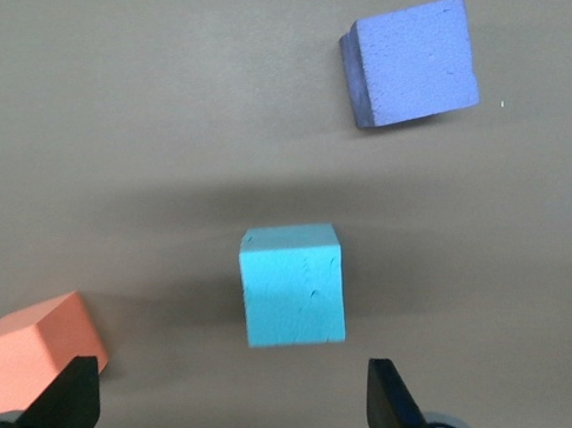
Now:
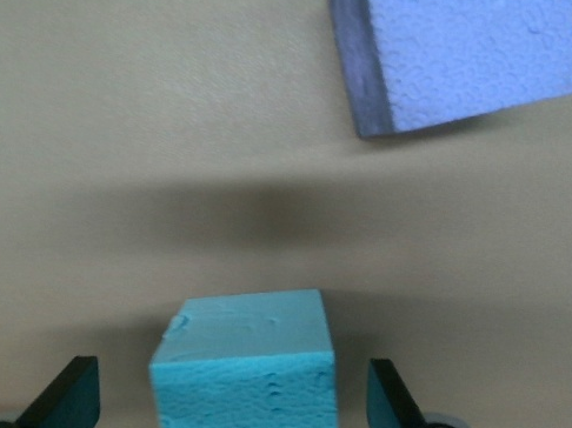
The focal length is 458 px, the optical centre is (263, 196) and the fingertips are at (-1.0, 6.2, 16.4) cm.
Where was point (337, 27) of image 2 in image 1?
[344, 60]
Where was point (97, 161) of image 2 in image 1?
[193, 142]
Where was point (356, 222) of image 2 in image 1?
[354, 185]
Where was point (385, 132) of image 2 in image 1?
[370, 125]
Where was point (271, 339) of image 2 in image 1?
[303, 243]
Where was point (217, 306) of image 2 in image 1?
[268, 231]
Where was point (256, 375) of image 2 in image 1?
[297, 259]
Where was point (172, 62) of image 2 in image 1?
[241, 80]
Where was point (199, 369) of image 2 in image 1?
[265, 256]
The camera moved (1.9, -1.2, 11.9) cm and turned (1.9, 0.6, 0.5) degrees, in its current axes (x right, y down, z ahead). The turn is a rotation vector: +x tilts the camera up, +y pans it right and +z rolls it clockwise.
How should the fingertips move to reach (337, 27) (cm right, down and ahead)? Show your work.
Match in image 1: (344, 60)
Lens distortion: small
Corrected for the turn = (344, 60) rotated by (-1.9, -0.6, -0.5) degrees = (337, 76)
Disparity in y = 76 - 27 = 49 px
Pixels from centre = 76 - 196 = -120 px
Depth = (focal length × move down - pixels from centre × move ahead) / disparity = (458 × (-1.2) - (-120) × 11.9) / 49 = (-549.6 - (-1428)) / 49 = 878.4 / 49 = 17.9 cm
Right of the camera = (x - centre x) × depth / focal length = (337 - 263) × 17.9 / 458 = 2.9 cm
Down from the camera = (y - centre y) × depth / focal length = (27 - 196) × 17.9 / 458 = -6.6 cm
Offset = (right, down, depth) - fingertips = (2.9, -6.6, 17.9) - (-1.0, 6.2, 16.4) = (3.9, -12.8, 1.5) cm
Between the fingers? no
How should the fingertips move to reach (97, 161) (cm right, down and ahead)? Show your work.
Match in image 1: (193, 142)
Lens distortion: small
Corrected for the turn = (193, 142) rotated by (-1.9, -0.6, -0.5) degrees = (188, 158)
Disparity in x = 188 - 97 = 91 px
Pixels from centre = 188 - 263 = -75 px
Depth = (focal length × move right - pixels from centre × move ahead) / disparity = (458 × 1.9 - (-75) × 11.9) / 91 = (870.2 - (-892.5)) / 91 = 1762.7 / 91 = 19.4 cm
Right of the camera = (x - centre x) × depth / focal length = (97 - 263) × 19.4 / 458 = -7.0 cm
Down from the camera = (y - centre y) × depth / focal length = (161 - 196) × 19.4 / 458 = -1.5 cm
Offset = (right, down, depth) - fingertips = (-7.0, -1.5, 19.4) - (-1.0, 6.2, 16.4) = (-6.0, -7.7, 3.0) cm
Between the fingers? no
